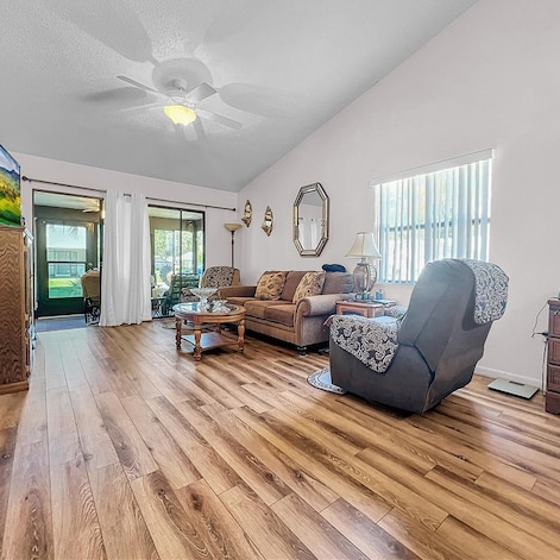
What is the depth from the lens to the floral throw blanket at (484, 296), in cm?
179.7
